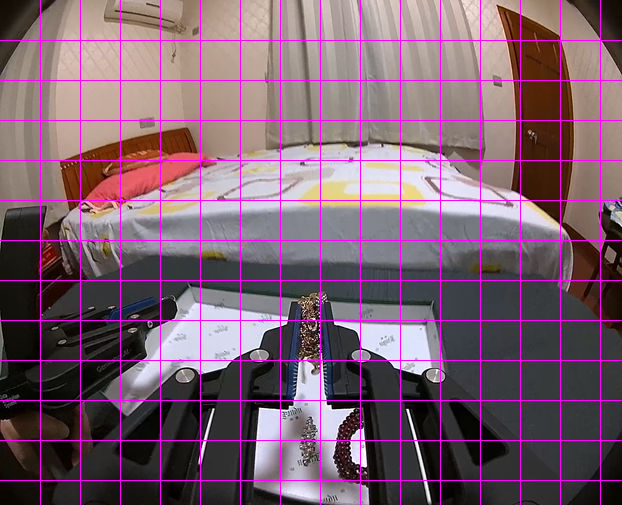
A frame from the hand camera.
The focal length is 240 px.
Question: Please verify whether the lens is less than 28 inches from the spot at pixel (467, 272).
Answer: yes

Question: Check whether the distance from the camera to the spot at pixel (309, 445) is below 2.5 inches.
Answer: no

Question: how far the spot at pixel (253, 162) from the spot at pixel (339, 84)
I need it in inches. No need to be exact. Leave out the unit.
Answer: 34

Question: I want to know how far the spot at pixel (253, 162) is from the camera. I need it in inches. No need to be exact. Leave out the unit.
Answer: 49

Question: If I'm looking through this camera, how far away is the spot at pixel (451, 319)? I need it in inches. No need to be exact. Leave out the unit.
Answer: 10

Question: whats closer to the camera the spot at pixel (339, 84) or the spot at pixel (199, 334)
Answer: spot at pixel (199, 334)

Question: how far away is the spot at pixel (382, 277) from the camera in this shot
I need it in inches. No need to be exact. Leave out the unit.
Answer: 15

